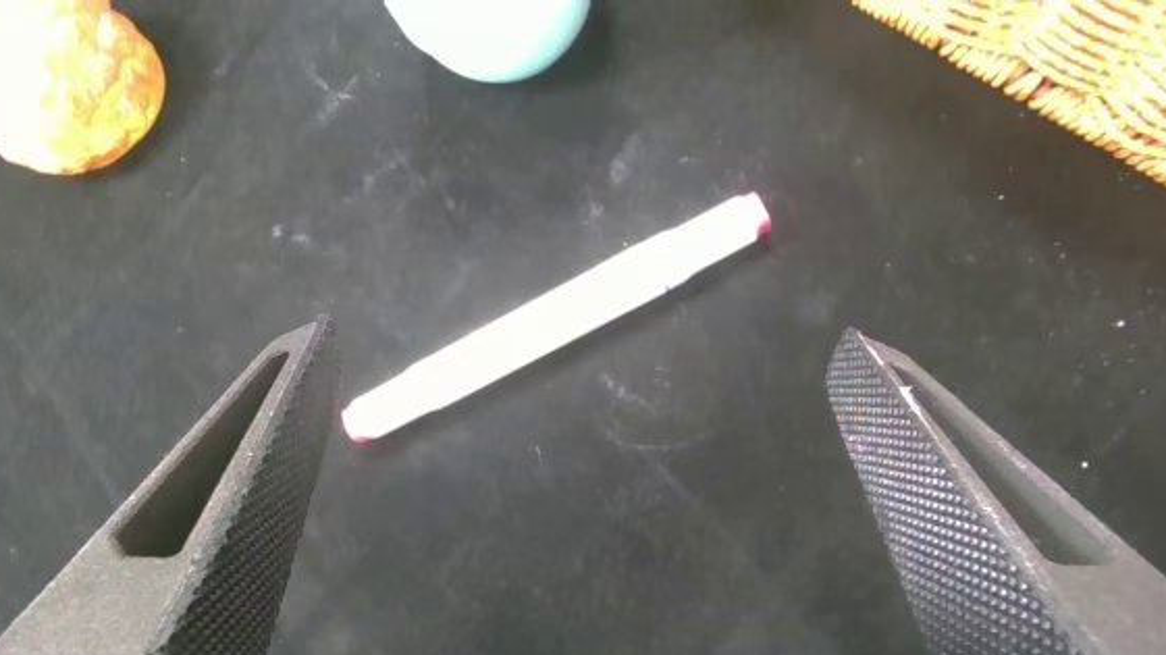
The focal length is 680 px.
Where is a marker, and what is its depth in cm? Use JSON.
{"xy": [651, 267], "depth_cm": 21.5}
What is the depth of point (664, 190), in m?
0.229
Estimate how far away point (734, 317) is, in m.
0.216
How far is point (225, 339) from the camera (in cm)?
26.7
